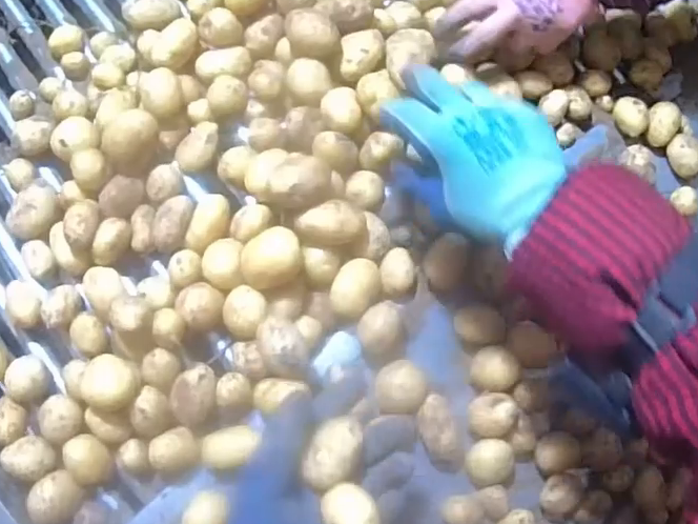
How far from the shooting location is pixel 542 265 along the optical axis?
338 mm

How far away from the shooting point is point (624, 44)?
0.57 metres

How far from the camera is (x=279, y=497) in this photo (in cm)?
37.0

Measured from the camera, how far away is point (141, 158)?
490 mm

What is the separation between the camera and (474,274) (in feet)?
1.68

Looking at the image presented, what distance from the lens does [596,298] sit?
1.037 ft

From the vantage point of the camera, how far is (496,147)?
1.237 ft

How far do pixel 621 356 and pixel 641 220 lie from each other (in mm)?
75

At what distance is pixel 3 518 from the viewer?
16.57 inches

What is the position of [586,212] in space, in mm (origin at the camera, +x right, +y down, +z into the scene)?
(123, -29, 323)

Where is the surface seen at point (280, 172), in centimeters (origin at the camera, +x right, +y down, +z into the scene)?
(-5.0, -6.6, 46.7)

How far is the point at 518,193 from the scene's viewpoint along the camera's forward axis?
37.1 centimetres

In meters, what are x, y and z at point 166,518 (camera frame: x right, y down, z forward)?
(-0.152, 0.198, 0.476)
